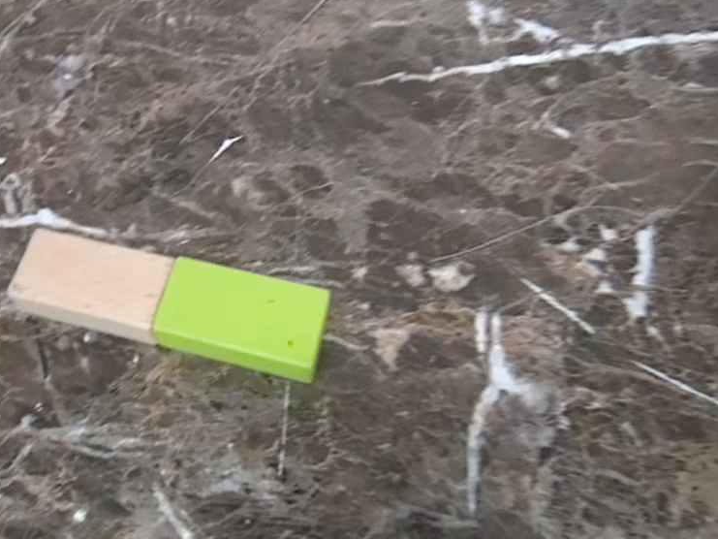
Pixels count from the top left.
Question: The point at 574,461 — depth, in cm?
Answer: approximately 23.1 centimetres

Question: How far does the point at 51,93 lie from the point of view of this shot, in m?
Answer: approximately 0.294 metres

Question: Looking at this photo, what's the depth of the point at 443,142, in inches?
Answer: approximately 11.5 inches

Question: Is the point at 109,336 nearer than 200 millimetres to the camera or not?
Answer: no

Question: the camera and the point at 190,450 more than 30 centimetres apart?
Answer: no

